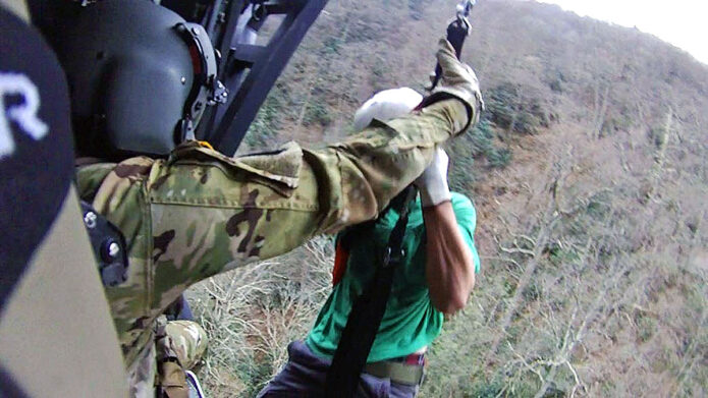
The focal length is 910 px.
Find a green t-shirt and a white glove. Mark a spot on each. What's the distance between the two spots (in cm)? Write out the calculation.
Green t-shirt: at (405, 290), depth ~ 235.6 cm
White glove: at (434, 180), depth ~ 209.9 cm
Gap across the image ~ 28.5 cm
Depth gap = 235.6 - 209.9 = 25.7 cm
Distance = sqrt(gap across the image**2 + depth gap**2) = sqrt(28.5**2 + 25.7**2) = 38.4 cm
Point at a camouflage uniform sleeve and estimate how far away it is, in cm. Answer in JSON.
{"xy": [250, 204], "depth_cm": 155.9}
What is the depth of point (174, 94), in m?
1.88
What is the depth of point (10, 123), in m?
1.07
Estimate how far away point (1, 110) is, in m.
1.07
